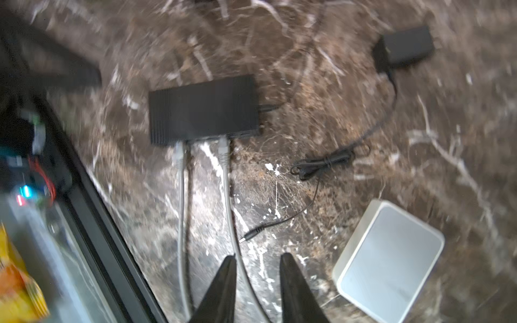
To shove the black adapter toward the middle of the image, which side of it do you press on, right or left?
Right.
Would a gripper nudging the black adapter straight to the image's closest side edge push it right or left?
Right.
